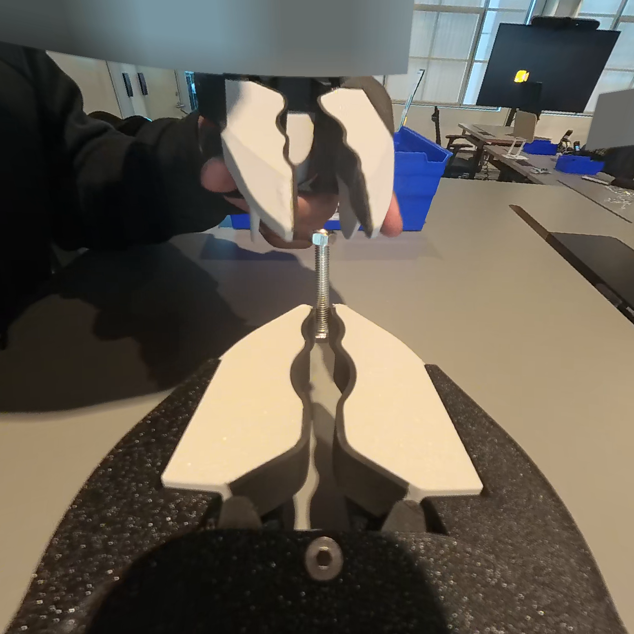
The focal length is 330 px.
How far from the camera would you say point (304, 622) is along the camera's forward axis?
1.62 inches

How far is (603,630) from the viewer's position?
4.3 cm

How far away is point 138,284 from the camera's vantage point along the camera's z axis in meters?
0.34

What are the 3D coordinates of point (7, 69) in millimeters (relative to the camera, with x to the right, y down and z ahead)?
(-232, -185, 259)

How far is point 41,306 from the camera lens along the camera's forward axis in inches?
11.86

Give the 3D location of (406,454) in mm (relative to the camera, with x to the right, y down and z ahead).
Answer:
(19, 29, 66)

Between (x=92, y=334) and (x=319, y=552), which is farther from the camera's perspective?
(x=92, y=334)

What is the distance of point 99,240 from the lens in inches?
14.05

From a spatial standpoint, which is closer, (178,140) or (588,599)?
(588,599)

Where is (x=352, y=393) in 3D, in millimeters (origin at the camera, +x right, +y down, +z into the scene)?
(9, 19, 81)

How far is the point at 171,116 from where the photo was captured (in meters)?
3.40

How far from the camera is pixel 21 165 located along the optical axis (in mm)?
276

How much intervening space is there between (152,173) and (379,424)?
0.32m

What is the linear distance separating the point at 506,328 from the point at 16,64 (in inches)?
18.14

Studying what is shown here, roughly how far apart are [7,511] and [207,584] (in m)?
0.20

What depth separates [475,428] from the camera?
7.2 centimetres

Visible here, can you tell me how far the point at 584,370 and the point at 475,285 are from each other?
0.434ft

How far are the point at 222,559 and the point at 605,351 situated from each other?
35.2 centimetres

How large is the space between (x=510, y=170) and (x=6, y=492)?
12.762 feet

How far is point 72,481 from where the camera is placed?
178 mm
